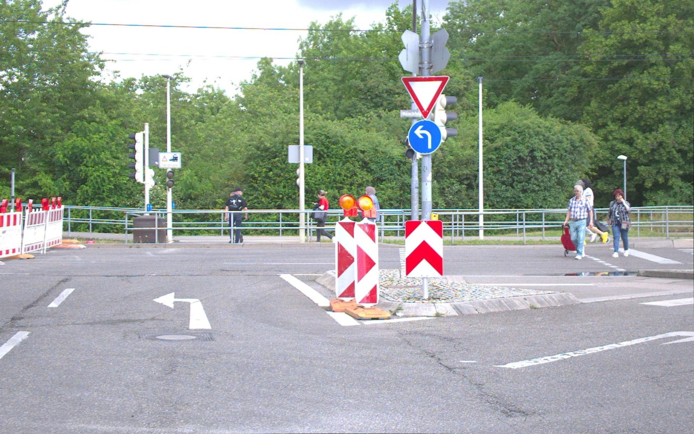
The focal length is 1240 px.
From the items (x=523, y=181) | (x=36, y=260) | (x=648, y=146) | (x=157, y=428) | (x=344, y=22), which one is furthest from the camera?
(x=344, y=22)

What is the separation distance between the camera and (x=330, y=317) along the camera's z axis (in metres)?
15.9

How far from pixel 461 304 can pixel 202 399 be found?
7282mm

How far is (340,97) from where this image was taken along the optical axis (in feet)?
235

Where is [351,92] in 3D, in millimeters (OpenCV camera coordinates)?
(391, -7347, 76528)

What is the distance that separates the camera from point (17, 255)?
26827 millimetres

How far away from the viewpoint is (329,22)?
78282 millimetres

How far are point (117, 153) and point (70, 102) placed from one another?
7.22 m

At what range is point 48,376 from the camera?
10.5 meters

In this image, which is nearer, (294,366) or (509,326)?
(294,366)

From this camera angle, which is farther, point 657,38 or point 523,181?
point 657,38

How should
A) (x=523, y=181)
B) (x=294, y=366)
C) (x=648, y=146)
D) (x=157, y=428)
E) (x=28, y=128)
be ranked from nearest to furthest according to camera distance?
(x=157, y=428)
(x=294, y=366)
(x=28, y=128)
(x=523, y=181)
(x=648, y=146)

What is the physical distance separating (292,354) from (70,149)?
3868 centimetres

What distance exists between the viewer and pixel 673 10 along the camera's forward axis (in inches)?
2854

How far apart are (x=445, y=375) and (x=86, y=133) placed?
40668mm

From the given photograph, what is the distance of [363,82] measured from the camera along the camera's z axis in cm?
7205

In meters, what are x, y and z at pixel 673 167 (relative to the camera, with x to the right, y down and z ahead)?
(18.37, -2.52, 69.11)

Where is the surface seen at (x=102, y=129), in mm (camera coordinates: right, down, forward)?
(-9744, -3325, 49915)

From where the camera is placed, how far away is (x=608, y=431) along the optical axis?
8.40 m

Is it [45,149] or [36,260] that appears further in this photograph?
[45,149]

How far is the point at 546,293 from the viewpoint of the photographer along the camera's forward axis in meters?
18.0

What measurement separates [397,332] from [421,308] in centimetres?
178

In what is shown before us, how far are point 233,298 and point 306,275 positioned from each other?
487 centimetres
